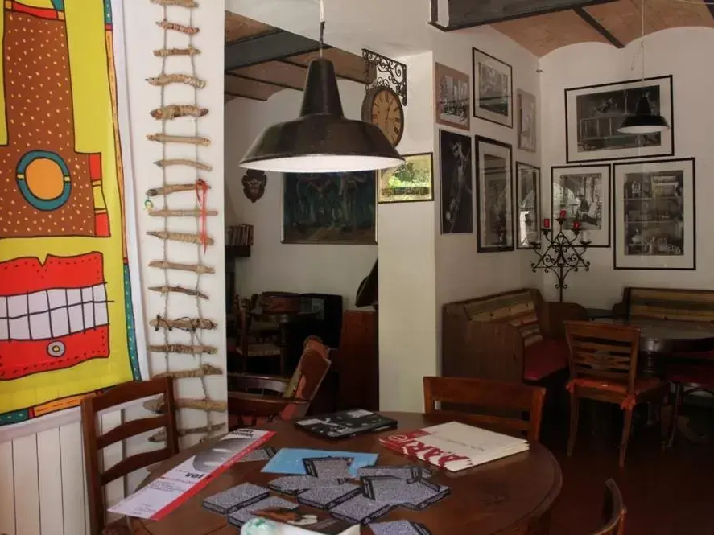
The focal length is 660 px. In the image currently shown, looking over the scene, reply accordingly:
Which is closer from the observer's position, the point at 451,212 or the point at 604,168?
the point at 451,212

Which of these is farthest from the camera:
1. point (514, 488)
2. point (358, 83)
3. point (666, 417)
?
point (358, 83)

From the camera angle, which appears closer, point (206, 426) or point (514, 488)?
point (514, 488)

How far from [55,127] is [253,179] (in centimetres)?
483

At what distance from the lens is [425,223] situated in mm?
4303

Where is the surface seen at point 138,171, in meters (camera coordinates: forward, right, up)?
(2.57, -0.85, 0.37)

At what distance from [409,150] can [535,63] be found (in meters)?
2.36

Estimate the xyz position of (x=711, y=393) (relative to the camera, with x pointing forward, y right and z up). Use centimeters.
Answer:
(528, 284, -101)

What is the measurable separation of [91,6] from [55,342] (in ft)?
3.96

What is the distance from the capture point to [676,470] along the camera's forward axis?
3.95 metres

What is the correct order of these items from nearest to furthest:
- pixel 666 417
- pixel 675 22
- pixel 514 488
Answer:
1. pixel 514 488
2. pixel 666 417
3. pixel 675 22

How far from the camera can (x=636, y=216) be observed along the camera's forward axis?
5755mm

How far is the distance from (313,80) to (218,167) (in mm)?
903

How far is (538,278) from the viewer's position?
20.0ft

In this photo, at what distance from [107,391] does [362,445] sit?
0.97m

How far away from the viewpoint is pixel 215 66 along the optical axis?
2794 millimetres

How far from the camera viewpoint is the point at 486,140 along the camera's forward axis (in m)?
4.98

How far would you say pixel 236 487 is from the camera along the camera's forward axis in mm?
1730

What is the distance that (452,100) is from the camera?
449 centimetres

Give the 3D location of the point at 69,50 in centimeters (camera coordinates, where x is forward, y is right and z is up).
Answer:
(232, -101, 76)

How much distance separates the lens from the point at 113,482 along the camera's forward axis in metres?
2.56

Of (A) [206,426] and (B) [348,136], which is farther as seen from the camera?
(A) [206,426]

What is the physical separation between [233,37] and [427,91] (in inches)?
69.1
